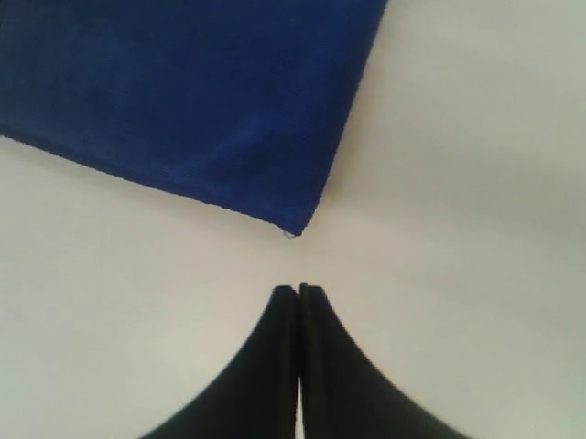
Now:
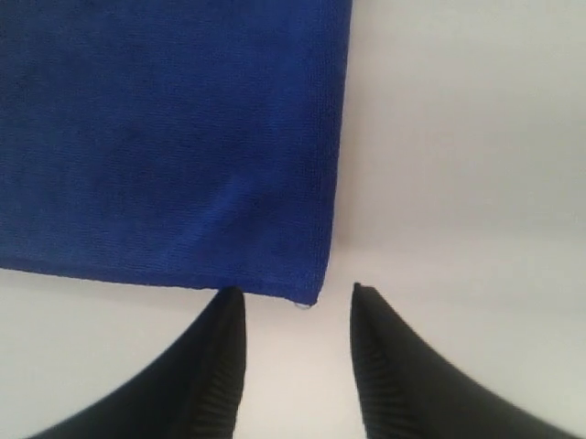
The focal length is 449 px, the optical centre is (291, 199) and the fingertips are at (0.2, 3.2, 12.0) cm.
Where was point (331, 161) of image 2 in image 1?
[341, 119]
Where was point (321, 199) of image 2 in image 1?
[324, 151]
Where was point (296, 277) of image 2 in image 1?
[290, 211]
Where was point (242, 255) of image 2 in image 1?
[249, 183]
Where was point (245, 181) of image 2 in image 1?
[267, 122]
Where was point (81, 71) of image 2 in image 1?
out of view
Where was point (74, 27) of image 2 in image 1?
out of view
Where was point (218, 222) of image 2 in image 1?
[236, 150]
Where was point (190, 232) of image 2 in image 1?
[211, 154]
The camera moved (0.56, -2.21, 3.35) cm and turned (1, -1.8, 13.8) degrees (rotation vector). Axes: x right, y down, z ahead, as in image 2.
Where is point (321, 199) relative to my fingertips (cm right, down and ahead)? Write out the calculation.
Match in image 1: (324, 151)
Lens distortion: small
Without the rotation = (324, 151) rotated by (-1, 1.8, -13.8) degrees = (327, 151)
Disparity in y = 151 - 199 = -48 px
Pixels from centre = 151 - 199 = -48 px
Depth = (focal length * move down - pixels from centre * move ahead) / disparity = (449 * (-2.21) - (-48) * 3.35) / (-48) = (-992.29 - (-160.8)) / (-48) = -831.49 / (-48) = 17.3 cm
Right of the camera = (x - centre x) * depth / focal length = (321 - 291) * 17.3 / 449 = 1.2 cm
Down from the camera = (y - centre y) * depth / focal length = (199 - 199) * 17.3 / 449 = 0.0 cm
Offset = (right, down, depth) - fingertips = (1.2, 0.0, 17.3) - (0.2, 3.2, 12.0) = (1.0, -3.2, 5.3) cm
Would the fingertips close on that exact spot? no
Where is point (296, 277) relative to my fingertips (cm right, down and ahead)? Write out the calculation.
Match in image 1: (290, 211)
Lens distortion: small
Without the rotation = (290, 211) rotated by (-1, 1.8, -13.8) degrees = (308, 217)
Disparity in y = 217 - 277 = -60 px
Pixels from centre = 217 - 199 = 18 px
Depth = (focal length * move down - pixels from centre * move ahead) / disparity = (449 * (-2.21) - 18 * 3.35) / (-60) = (-992.29 - 60.3) / (-60) = -1052.59 / (-60) = 17.5 cm
Right of the camera = (x - centre x) * depth / focal length = (296 - 291) * 17.5 / 449 = 0.2 cm
Down from the camera = (y - centre y) * depth / focal length = (277 - 199) * 17.5 / 449 = 3.0 cm
Offset = (right, down, depth) - fingertips = (0.2, 3.0, 17.5) - (0.2, 3.2, 12.0) = (0.0, -0.2, 5.5) cm
Would the fingertips close on that exact spot? no
